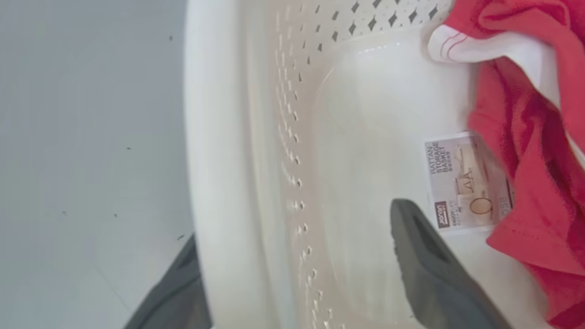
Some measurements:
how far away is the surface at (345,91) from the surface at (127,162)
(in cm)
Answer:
14
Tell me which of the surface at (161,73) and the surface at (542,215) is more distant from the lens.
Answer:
surface at (161,73)
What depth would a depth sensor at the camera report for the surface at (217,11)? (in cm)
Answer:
7
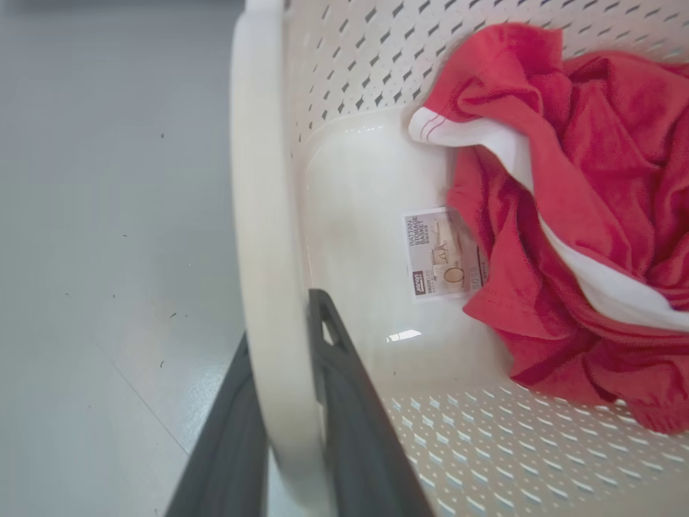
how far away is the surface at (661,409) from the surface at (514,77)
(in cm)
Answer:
18
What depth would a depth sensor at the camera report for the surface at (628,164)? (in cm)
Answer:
19
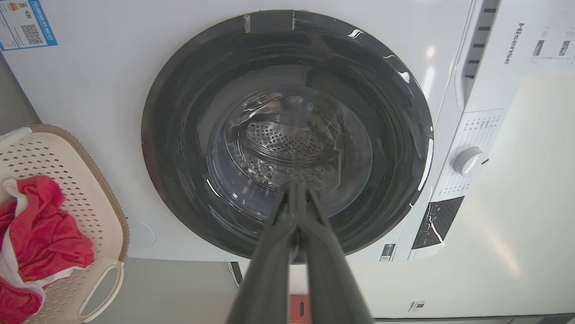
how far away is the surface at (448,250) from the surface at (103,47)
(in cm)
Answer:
92
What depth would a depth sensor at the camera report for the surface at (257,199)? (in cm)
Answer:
57
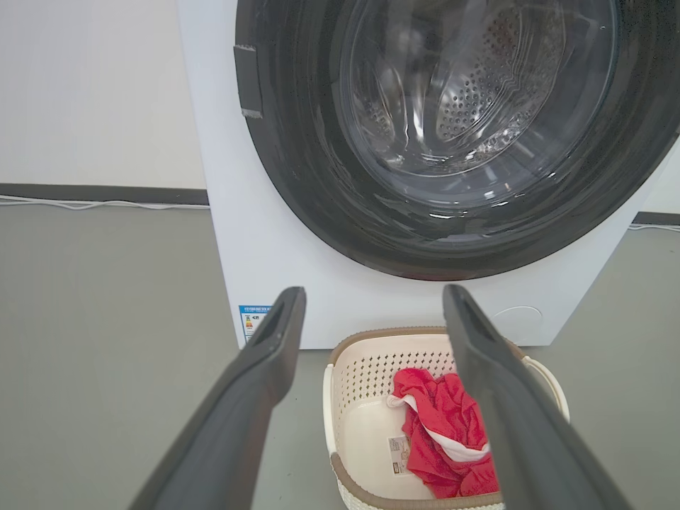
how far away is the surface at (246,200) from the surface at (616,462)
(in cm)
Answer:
71
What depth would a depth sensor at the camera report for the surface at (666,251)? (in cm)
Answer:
95
